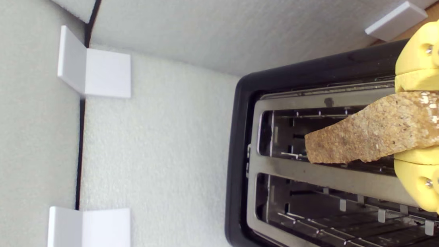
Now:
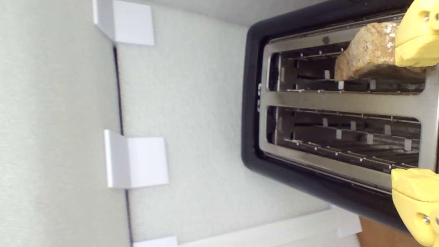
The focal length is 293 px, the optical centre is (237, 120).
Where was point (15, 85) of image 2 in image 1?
out of view
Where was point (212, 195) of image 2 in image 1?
out of view
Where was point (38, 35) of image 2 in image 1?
out of view
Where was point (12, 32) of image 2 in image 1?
out of view
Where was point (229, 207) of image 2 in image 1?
out of view
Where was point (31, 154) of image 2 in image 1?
out of view
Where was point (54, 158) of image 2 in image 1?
out of view
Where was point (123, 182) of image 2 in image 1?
out of view
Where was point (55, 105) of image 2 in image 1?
out of view
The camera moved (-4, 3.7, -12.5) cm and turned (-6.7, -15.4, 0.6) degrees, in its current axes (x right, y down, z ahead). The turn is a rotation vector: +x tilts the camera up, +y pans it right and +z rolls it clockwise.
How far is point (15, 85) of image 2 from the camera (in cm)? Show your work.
In image 1: out of view, so can't triangulate
Depth ≈ 26.8 cm
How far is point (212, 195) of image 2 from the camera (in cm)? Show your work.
In image 1: out of view, so can't triangulate
Depth ≈ 45.0 cm
